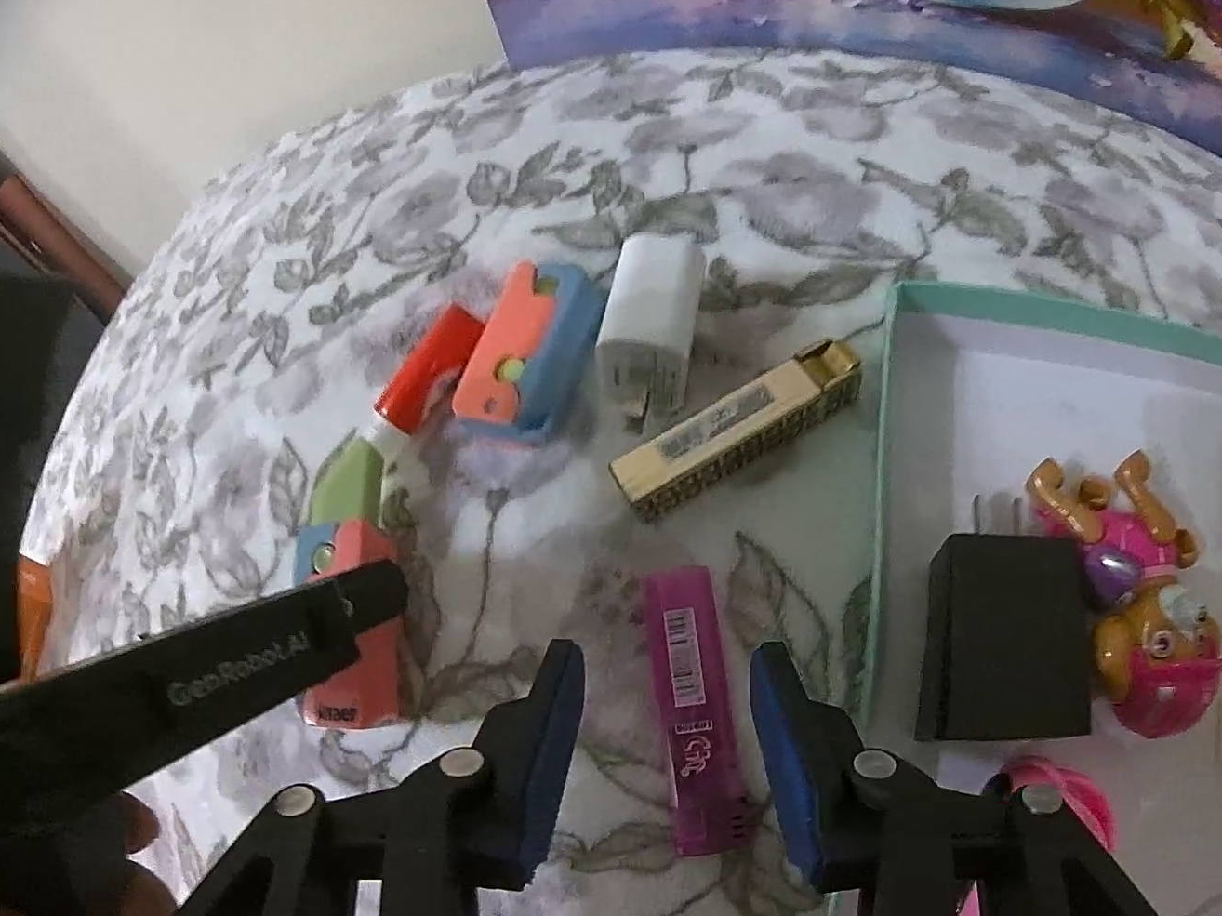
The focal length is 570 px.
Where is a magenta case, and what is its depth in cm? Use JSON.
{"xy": [684, 644], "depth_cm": 15.2}
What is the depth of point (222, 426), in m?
0.25
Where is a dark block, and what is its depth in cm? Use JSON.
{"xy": [1010, 619], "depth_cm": 11.6}
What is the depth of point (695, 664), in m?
0.15
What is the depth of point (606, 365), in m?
0.17
